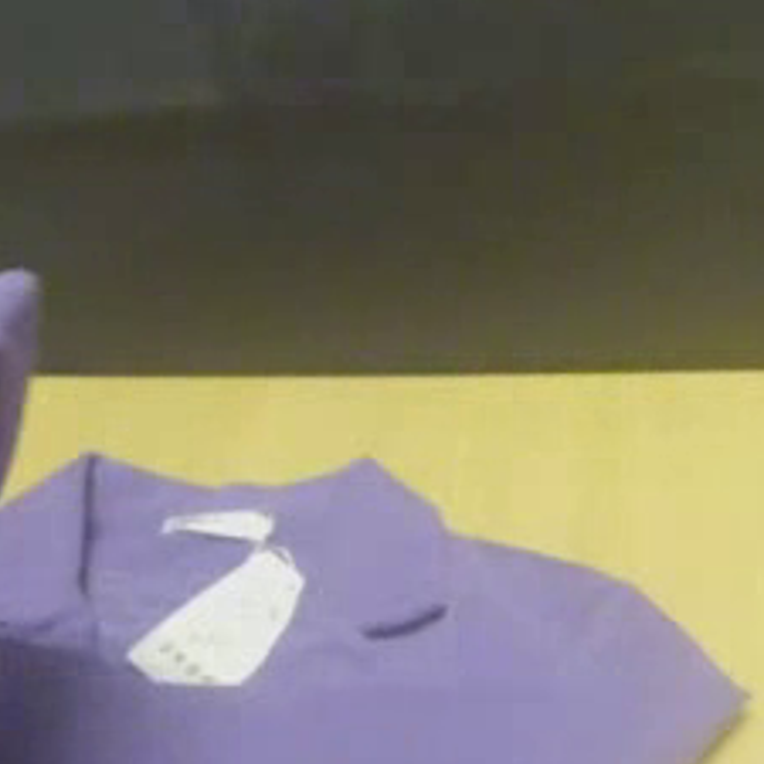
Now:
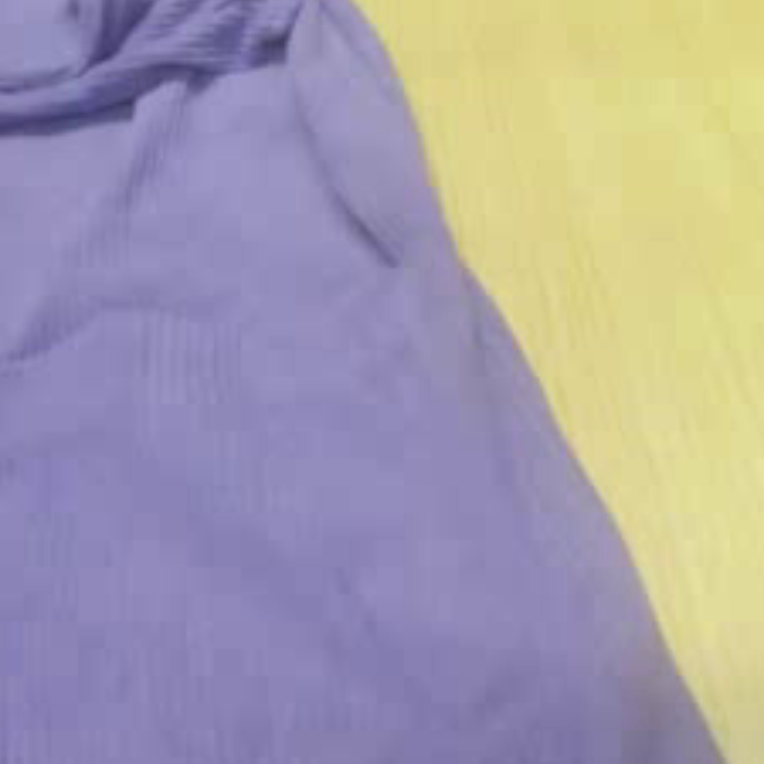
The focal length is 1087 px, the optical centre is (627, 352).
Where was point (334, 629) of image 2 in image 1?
out of view
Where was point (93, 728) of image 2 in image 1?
out of view
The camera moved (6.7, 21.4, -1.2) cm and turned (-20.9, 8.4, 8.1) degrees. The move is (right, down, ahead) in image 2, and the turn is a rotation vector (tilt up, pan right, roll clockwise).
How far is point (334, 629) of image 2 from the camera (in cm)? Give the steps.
Match in image 1: out of view, so can't triangulate
Estimated depth: about 17.9 cm
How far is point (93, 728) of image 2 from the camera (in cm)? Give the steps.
Match in image 1: out of view, so can't triangulate
Estimated depth: about 16.1 cm
